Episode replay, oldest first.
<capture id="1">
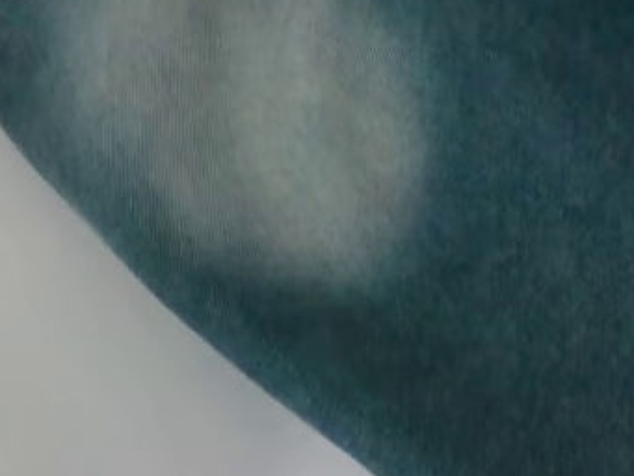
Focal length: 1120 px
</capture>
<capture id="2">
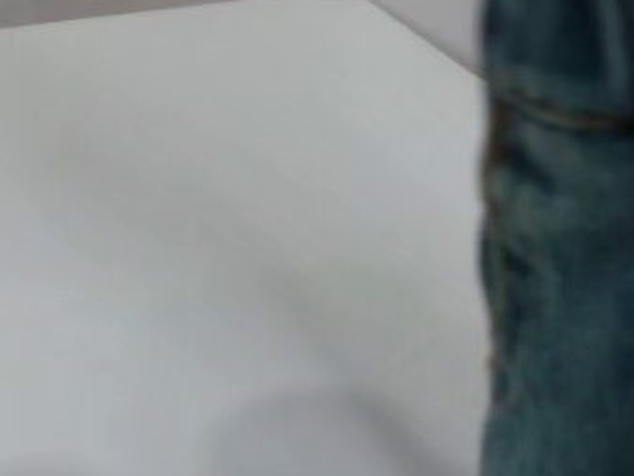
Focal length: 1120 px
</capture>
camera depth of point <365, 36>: 26 inches.
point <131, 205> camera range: 19 inches.
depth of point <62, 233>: 19 inches.
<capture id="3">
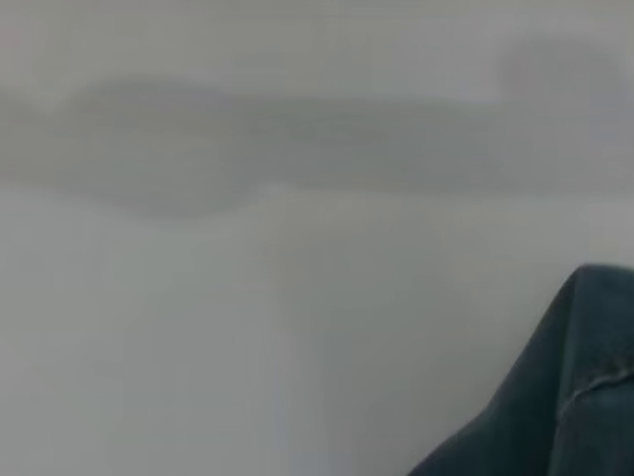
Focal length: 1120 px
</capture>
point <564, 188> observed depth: 19 inches.
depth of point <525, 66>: 21 inches.
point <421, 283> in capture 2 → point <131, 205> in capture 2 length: 5 inches.
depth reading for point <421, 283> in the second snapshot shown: 17 inches.
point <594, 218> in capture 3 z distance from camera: 18 inches.
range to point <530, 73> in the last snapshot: 21 inches.
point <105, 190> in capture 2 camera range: 20 inches.
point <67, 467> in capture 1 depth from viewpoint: 12 inches.
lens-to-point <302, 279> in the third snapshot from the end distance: 11 inches.
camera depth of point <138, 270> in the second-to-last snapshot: 18 inches.
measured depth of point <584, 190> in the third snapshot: 19 inches.
